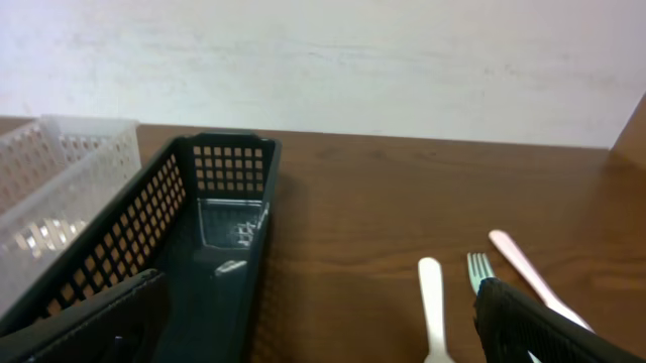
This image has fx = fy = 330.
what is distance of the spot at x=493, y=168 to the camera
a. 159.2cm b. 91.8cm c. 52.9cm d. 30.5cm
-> c. 52.9cm
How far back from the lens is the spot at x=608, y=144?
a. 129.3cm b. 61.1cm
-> b. 61.1cm
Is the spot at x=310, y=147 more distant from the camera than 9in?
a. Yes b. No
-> a. Yes
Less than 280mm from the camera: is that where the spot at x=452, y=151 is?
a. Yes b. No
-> b. No
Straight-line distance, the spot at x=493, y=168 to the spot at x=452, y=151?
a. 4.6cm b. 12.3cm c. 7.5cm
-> c. 7.5cm
